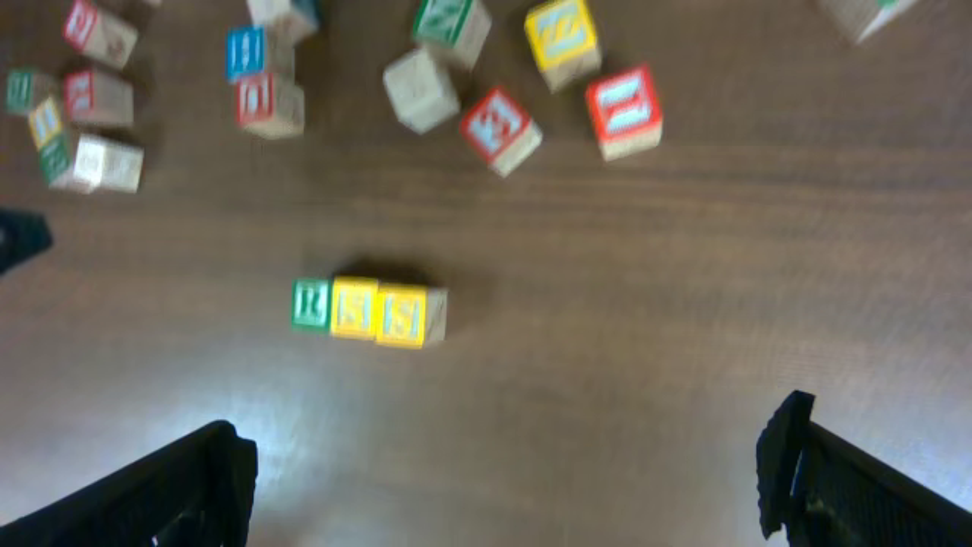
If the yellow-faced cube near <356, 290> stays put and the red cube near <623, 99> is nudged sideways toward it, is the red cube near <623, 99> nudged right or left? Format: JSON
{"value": "left"}
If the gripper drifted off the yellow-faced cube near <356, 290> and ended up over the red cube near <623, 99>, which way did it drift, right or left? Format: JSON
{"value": "right"}
